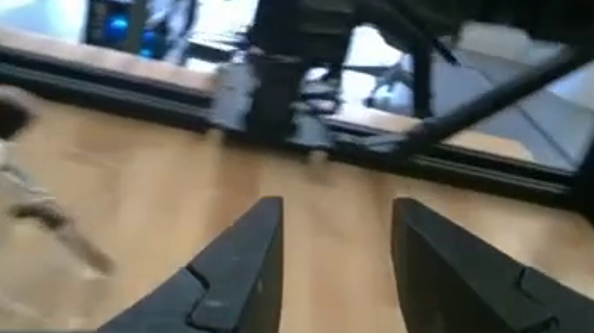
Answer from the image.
The segment joining the surface at (x=135, y=179) and the surface at (x=143, y=22) has a length of 139.7 centimeters.
The vector from the surface at (x=215, y=310) to the surface at (x=501, y=95) has a length of 55.2 centimeters.
Measured point to point, the surface at (x=198, y=62) and the surface at (x=140, y=106) are 221.6 centimeters apart.
Of the surface at (x=215, y=310) and the surface at (x=198, y=62), the one nearer the lens is the surface at (x=215, y=310).
The range from the camera to the surface at (x=135, y=179) is 46.9 centimeters.
Measured from the camera, the surface at (x=140, y=106) is 56.8 centimeters away.
